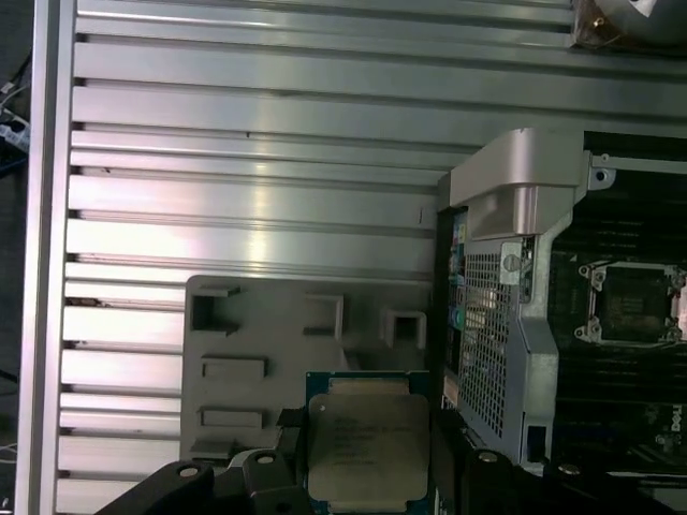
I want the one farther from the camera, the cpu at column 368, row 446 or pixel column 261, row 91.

pixel column 261, row 91

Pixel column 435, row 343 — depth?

about 37.6 cm

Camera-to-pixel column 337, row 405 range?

about 14.4 cm

